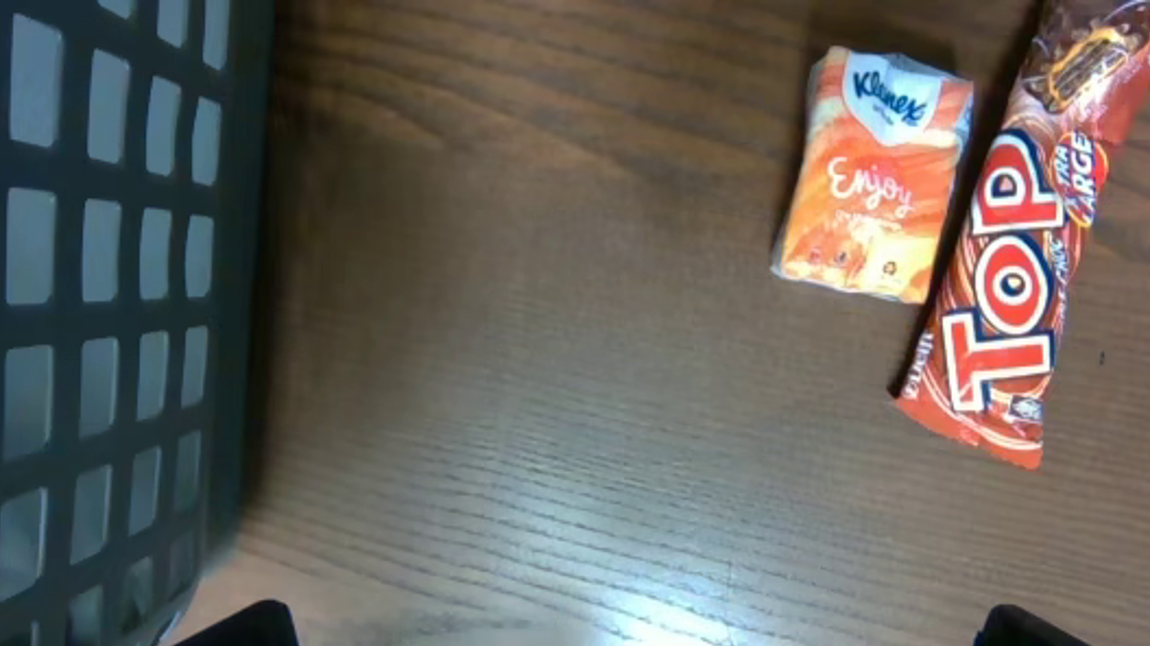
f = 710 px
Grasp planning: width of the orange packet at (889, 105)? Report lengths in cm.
about 4.9 cm
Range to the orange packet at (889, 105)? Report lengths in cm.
about 22.4 cm
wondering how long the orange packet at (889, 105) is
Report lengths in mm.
about 76 mm
